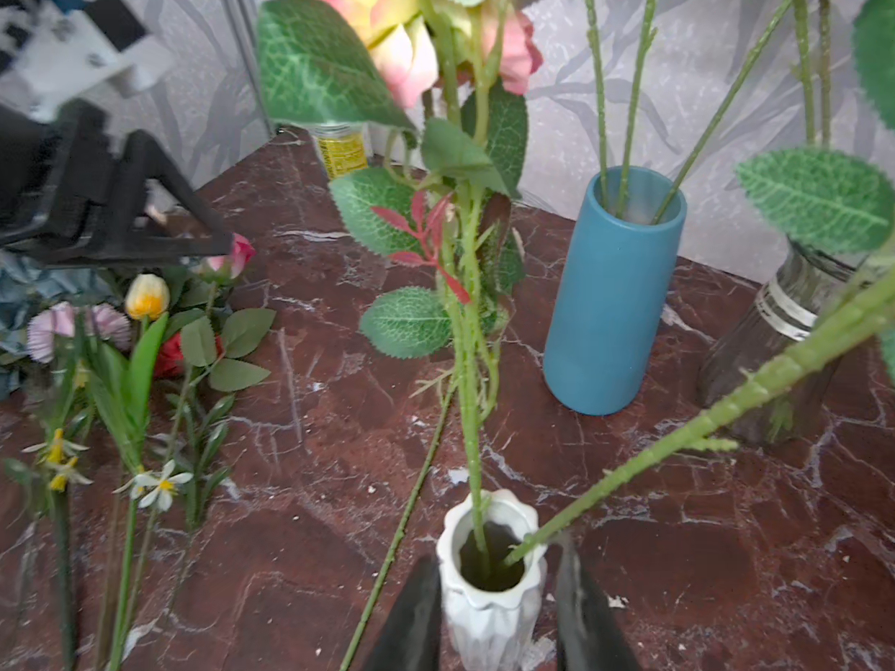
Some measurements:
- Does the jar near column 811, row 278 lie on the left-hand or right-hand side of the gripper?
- From what I can see, right.
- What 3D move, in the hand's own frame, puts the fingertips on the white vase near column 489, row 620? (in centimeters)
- The gripper should go 0.4cm left, 14.8cm down and 8.4cm forward.
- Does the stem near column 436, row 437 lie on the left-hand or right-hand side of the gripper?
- From what I can see, left.
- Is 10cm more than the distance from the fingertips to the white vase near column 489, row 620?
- no
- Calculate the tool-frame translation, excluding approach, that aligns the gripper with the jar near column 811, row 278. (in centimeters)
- To center the jar near column 811, row 278 on the tool axis, the gripper moves 21.9cm right and 5.2cm down.
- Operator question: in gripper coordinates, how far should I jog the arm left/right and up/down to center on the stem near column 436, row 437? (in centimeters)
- The in-plane displacement from the gripper axis to the stem near column 436, row 437 amounts to 5.9cm left and 22.7cm down.
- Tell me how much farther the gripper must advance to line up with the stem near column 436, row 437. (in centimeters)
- About 29.4cm, forward only.
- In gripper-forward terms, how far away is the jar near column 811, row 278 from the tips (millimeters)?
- Looks like 249mm.
